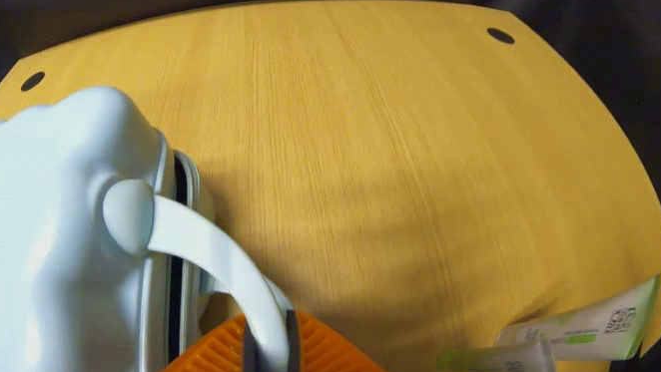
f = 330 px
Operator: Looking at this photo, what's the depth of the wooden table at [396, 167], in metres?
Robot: That's 0.278 m.
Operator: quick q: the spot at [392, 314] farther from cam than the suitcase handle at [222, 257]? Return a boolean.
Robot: True
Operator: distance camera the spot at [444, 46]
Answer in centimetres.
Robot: About 41.8 cm from the camera.
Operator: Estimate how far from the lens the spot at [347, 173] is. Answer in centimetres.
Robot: Somewhere near 26.9 cm.
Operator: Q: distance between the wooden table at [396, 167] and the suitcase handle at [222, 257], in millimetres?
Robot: It comes to 193 mm.
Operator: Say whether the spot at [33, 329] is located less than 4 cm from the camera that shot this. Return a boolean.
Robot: False
